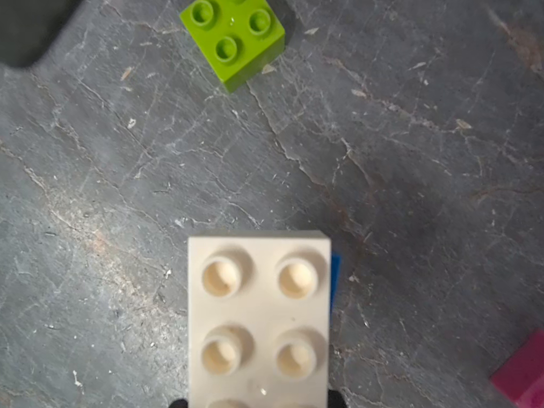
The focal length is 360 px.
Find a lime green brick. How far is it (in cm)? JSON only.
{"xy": [236, 29], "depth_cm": 14.6}
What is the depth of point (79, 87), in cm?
17.1
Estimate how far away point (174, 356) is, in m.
0.176
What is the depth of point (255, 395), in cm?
8.2
